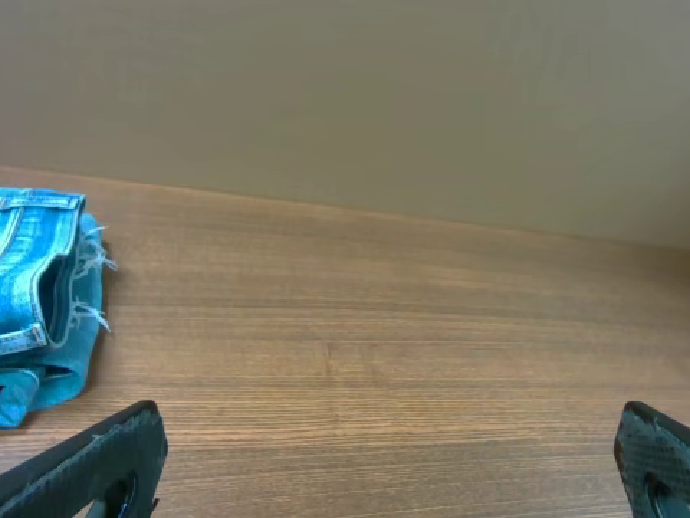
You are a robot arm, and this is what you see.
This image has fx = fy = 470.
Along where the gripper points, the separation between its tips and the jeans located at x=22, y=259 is 7.6 inches.
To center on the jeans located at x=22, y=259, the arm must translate left.
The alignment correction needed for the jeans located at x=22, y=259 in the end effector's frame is 9.3 inches left and 2.2 inches down.
